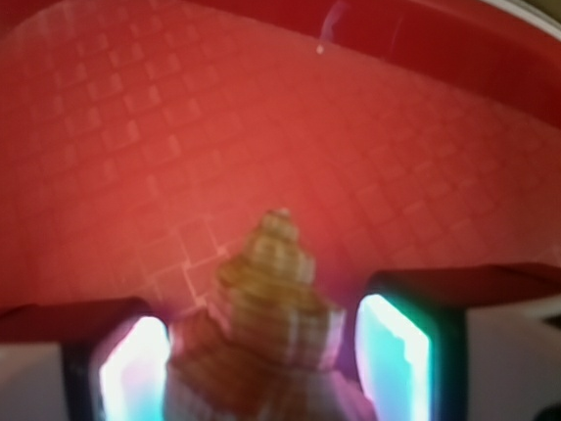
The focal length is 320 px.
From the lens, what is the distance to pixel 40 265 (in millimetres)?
67

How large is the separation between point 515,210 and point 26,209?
121 mm

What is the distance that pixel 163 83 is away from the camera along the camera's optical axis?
0.273 feet

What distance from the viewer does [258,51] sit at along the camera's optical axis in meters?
0.089

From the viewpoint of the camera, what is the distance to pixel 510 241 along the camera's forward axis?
80 millimetres

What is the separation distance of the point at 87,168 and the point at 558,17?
0.578 feet

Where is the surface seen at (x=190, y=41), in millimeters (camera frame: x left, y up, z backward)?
(25, 48, -88)

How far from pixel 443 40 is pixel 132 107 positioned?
84 mm

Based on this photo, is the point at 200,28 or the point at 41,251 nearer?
the point at 41,251

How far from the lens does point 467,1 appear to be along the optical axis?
0.259 ft

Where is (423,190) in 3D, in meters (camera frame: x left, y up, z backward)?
(-0.036, 0.005, -0.081)

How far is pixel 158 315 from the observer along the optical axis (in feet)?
0.218

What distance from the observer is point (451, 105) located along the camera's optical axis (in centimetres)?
9.0

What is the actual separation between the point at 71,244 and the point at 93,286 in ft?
0.037

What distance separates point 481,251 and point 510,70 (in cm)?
5.0

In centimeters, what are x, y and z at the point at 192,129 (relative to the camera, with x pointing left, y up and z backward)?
(2.2, 2.0, -8.0)

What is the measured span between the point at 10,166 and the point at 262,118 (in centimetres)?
6.5

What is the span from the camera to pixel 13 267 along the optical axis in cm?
6.7

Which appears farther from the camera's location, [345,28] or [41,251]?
[345,28]

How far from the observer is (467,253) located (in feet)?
0.254
